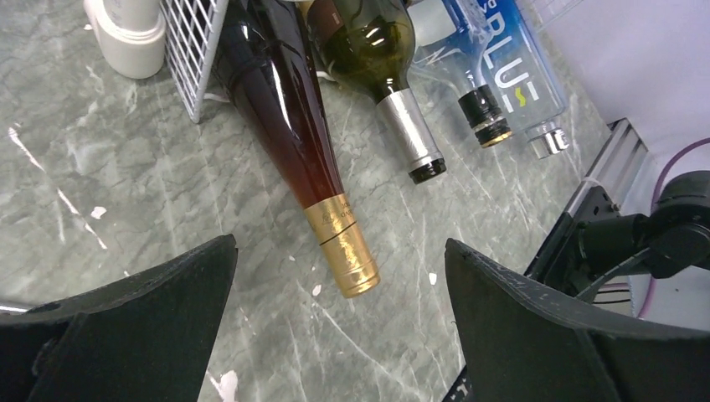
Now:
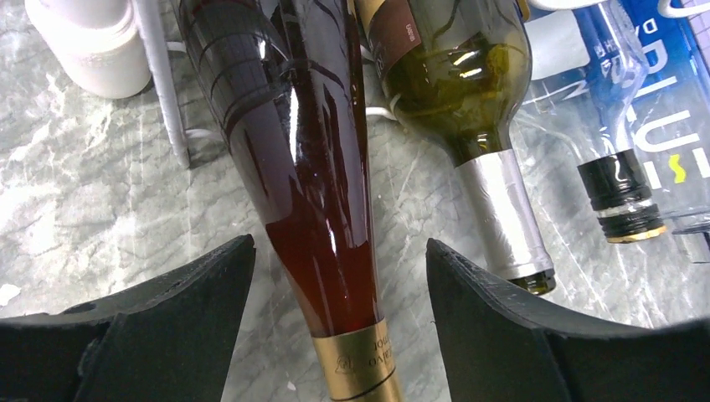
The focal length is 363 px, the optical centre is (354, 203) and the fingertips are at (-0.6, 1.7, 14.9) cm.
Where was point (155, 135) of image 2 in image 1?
[170, 102]
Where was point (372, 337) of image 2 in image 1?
[340, 201]
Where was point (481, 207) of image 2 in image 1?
[395, 126]
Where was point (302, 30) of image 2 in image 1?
[270, 20]
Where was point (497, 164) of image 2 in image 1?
[401, 98]
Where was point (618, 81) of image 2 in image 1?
[473, 42]
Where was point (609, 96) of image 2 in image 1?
[470, 52]
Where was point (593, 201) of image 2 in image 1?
[470, 122]
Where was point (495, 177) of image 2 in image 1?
[400, 106]
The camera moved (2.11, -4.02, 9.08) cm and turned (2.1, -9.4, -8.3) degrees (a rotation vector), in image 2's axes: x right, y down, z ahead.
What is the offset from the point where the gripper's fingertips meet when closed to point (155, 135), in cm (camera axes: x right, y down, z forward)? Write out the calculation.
Match in image 1: (170, 102)
Lens distortion: small
With the camera's turn undone = (170, 102) rotated by (-2.1, 9.4, 8.3) degrees = (255, 102)
Shift in x = 255 - 155 = 100 px
Pixels from centre = 255 - 354 = -99 px
Depth = (focal length × move right - pixels from centre × move ahead) / shift = (363 × 2.11 - (-99) × 9.08) / 100 = (765.93 - (-898.92)) / 100 = 1664.85 / 100 = 16.6 cm
Right of the camera = (x - centre x) × depth / focal length = (155 - 354) × 16.6 / 363 = -9.1 cm
Down from the camera = (y - centre y) × depth / focal length = (135 - 203) × 16.6 / 363 = -3.1 cm
Offset = (right, down, depth) - fingertips = (-9.1, -3.1, 16.6) - (-0.6, 1.7, 14.9) = (-8.5, -4.8, 1.7) cm
Would the fingertips close on that exact spot? no
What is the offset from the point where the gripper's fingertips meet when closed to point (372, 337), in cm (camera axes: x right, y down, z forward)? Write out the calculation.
Match in image 1: (340, 201)
Lens distortion: small
With the camera's turn undone = (340, 201) rotated by (-2.1, 9.4, 8.3) degrees = (399, 217)
Shift in y = 217 - 337 = -120 px
Pixels from centre = 217 - 203 = 14 px
Depth = (focal length × move down - pixels from centre × move ahead) / shift = (363 × (-4.02) - 14 × 9.08) / (-120) = (-1459.26 - 127.12) / (-120) = -1586.38 / (-120) = 13.2 cm
Right of the camera = (x - centre x) × depth / focal length = (372 - 354) × 13.2 / 363 = 0.7 cm
Down from the camera = (y - centre y) × depth / focal length = (337 - 203) × 13.2 / 363 = 4.9 cm
Offset = (right, down, depth) - fingertips = (0.7, 4.9, 13.2) - (-0.6, 1.7, 14.9) = (1.3, 3.2, -1.7) cm
Would the fingertips close on that exact spot? maybe
